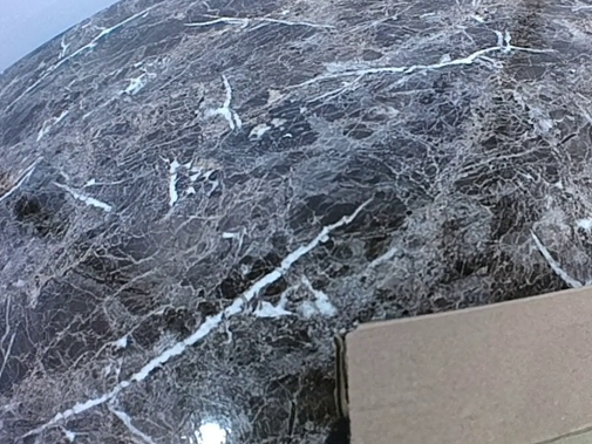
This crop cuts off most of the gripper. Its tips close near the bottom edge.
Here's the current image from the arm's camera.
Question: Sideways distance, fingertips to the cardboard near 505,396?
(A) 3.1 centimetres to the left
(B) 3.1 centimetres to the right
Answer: (B) 3.1 centimetres to the right

